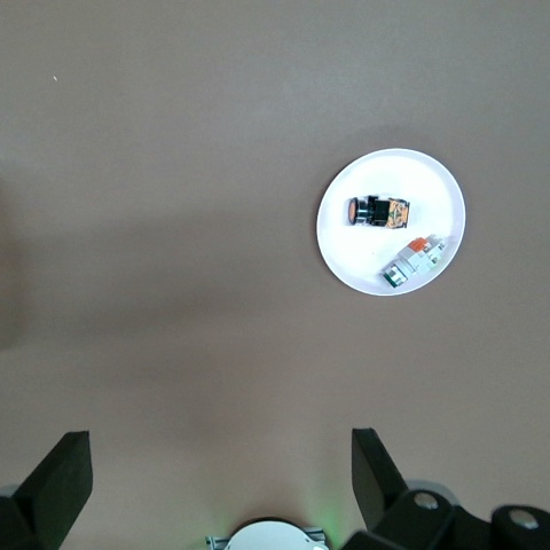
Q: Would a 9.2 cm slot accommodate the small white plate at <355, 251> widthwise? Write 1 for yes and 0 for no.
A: 0
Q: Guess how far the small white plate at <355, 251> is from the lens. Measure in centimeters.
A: That's 57.5 cm.
